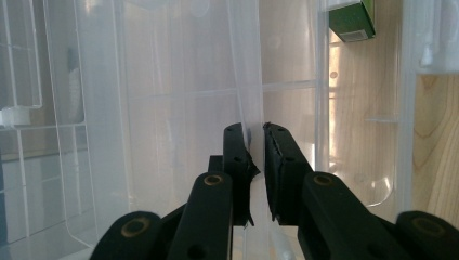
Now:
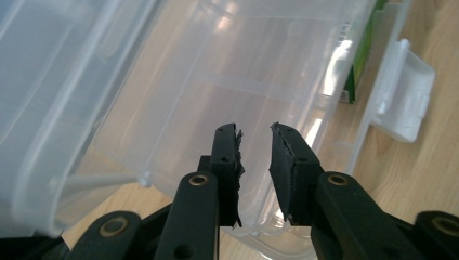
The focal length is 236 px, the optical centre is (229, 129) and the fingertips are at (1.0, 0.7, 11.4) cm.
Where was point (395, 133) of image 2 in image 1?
[451, 70]
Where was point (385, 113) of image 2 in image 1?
[434, 59]
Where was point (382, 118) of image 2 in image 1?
[430, 66]
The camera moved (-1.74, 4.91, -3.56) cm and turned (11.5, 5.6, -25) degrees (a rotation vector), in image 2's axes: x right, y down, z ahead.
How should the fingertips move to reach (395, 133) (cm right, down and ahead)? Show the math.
Same point in image 1: (451, 70)
Lens distortion: small
Without the rotation = (451, 70) rotated by (-11.5, -5.6, 25) degrees = (407, 206)
Parallax in y = 206 - 133 = 73 px
Pixels from centre = 206 - 129 = 77 px
Depth = (focal length * move down - pixels from centre * move ahead) / parallax = (236 * 4.91 - 77 * (-3.56)) / 73 = (1158.76 - (-274.12)) / 73 = 1432.88 / 73 = 19.6 cm
Right of the camera = (x - centre x) * depth / focal length = (395 - 229) * 19.6 / 236 = 13.8 cm
Down from the camera = (y - centre y) * depth / focal length = (133 - 129) * 19.6 / 236 = 0.3 cm
From the fingertips = (right, down, depth) - fingertips = (13.8, 0.3, 19.6) - (1.0, 0.7, 11.4) = (12.8, -0.4, 8.2) cm
Between the fingers? no
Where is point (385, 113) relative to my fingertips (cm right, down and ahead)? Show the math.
Same point in image 1: (434, 59)
Lens distortion: small
Without the rotation = (434, 59) rotated by (-11.5, -5.6, 25) degrees = (396, 190)
Parallax in y = 190 - 113 = 77 px
Pixels from centre = 190 - 129 = 61 px
Depth = (focal length * move down - pixels from centre * move ahead) / parallax = (236 * 4.91 - 61 * (-3.56)) / 77 = (1158.76 - (-217.16)) / 77 = 1375.92 / 77 = 17.9 cm
Right of the camera ≈ 12.0 cm
Down from the camera ≈ -1.3 cm
From the fingertips = (right, down, depth) - fingertips = (12.0, -1.3, 17.9) - (1.0, 0.7, 11.4) = (11.0, -2.0, 6.5) cm
Between the fingers? no
